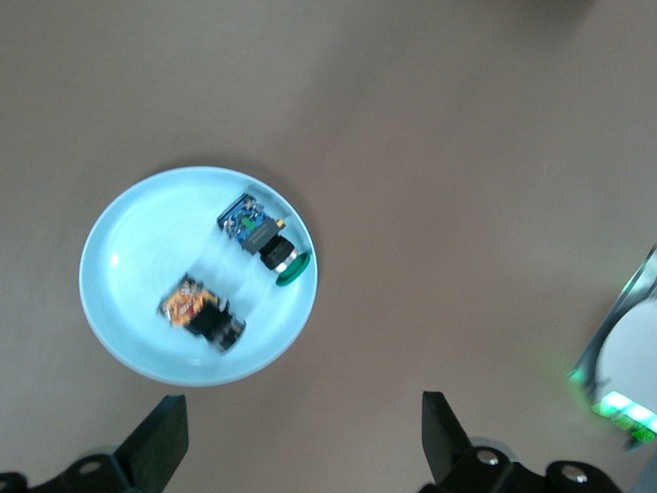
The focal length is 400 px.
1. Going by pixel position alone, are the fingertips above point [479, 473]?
yes
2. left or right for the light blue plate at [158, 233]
left
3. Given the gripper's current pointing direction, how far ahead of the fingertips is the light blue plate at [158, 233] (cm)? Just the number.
16.0
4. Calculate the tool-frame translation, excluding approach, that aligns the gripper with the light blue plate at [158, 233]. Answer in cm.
left 12.9, up 6.2
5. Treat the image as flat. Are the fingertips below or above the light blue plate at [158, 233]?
below
